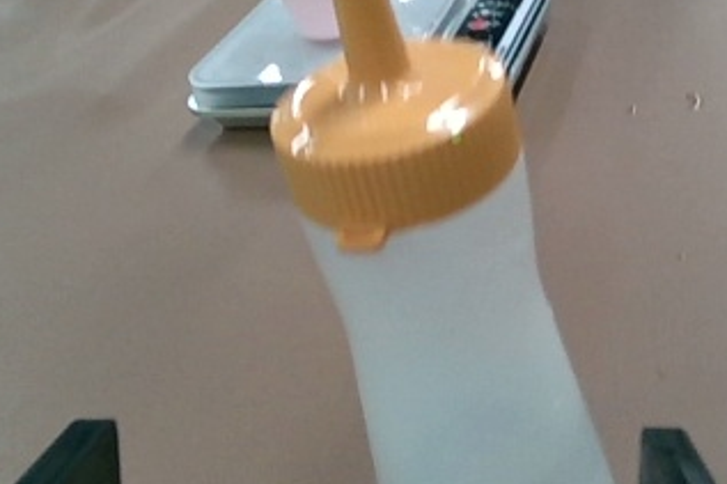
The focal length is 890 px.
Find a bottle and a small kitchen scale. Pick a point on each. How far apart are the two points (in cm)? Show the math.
Bottle: at (397, 141), depth: about 17.5 cm
Small kitchen scale: at (264, 58), depth: about 53.4 cm
Offset across the image: about 10.8 cm
Depth offset = 53.4 - 17.5 = 35.9 cm
Straight-line distance = sqrt(offset across the image^2 + depth offset^2) = sqrt(10.8^2 + 35.9^2) = 37.5 cm
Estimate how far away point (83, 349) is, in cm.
39.1
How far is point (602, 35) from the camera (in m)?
0.552
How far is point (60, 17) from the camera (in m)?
0.800
